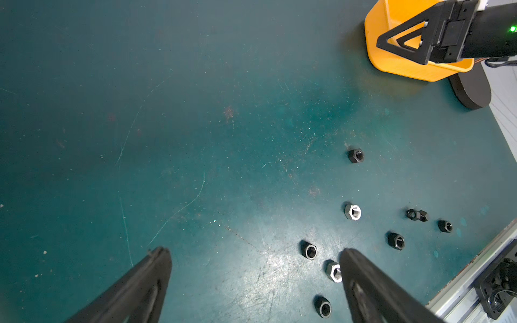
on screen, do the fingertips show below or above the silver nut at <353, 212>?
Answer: below
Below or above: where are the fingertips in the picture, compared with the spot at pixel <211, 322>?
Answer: above
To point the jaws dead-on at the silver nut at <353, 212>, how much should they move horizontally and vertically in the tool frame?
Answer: 17.4 centimeters to the right, then 14.0 centimeters down
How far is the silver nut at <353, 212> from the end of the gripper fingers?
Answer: 28.8 centimeters
